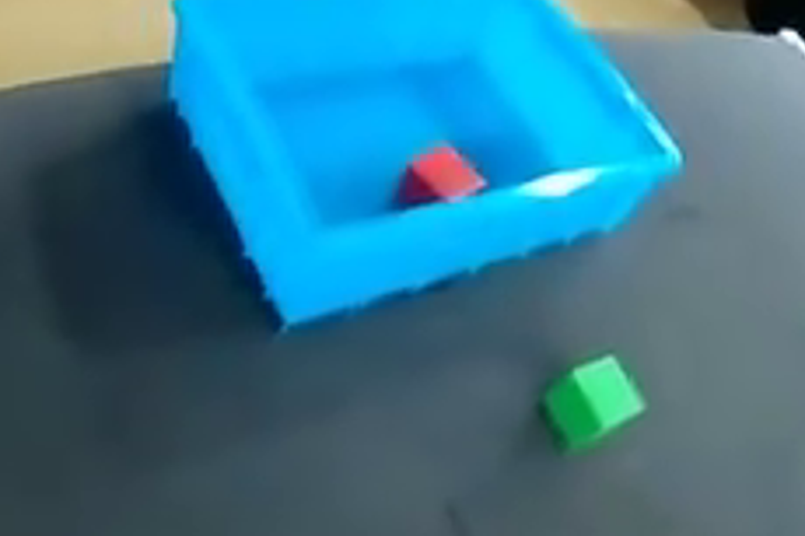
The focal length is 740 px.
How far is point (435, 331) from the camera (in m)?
0.348
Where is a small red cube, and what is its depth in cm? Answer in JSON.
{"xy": [439, 176], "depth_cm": 35.3}
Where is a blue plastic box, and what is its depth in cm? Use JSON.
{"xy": [316, 82], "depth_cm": 39.9}
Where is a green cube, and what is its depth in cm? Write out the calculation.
Pixel: (596, 397)
Opposite edges: (554, 426), (627, 378)
Apparent span = √((627 − 554)² + (426 − 378)²) = 87 px
Physical span ≈ 4.1 cm
Distance = focal length × physical span / apparent span = 740 × 4.1 / 87 = 34.9 cm
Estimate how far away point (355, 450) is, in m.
0.307
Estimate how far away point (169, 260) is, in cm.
32.5
